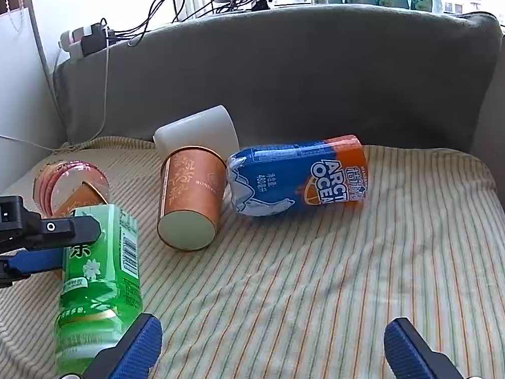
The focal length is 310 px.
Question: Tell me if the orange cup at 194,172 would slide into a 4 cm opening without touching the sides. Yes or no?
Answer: no

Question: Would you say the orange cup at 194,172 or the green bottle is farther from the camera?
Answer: the orange cup

